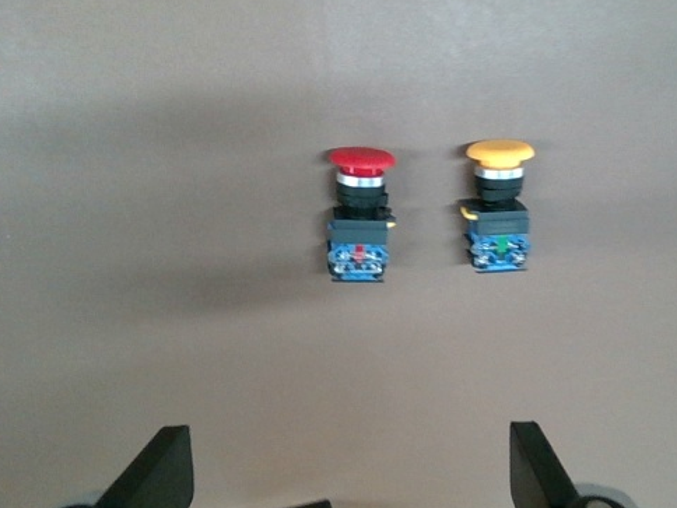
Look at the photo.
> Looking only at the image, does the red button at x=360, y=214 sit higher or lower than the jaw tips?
Higher.
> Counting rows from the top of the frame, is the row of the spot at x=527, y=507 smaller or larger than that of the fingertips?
Larger.
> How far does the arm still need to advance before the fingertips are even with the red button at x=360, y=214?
~6.5 inches.
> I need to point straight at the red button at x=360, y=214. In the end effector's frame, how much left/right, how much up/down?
0.1 inches left / 2.1 inches up.
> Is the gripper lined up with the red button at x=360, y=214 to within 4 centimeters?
No.
